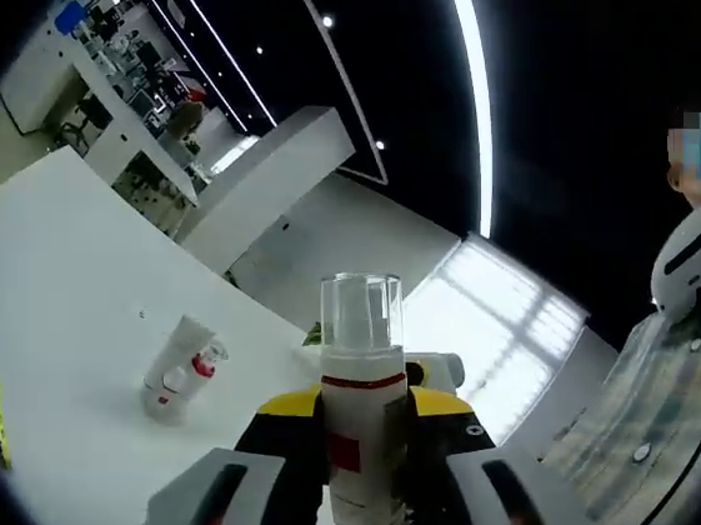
The spot at pixel (540, 301) is at a depth of 2.15 m.
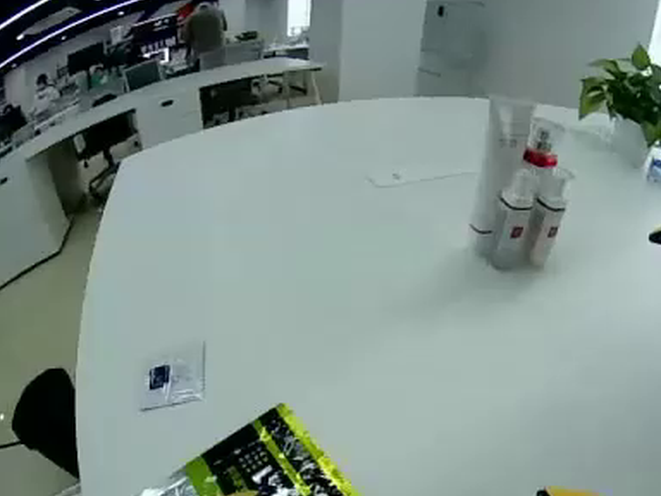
The spot at pixel (465, 324) is at a depth of 0.31 m.
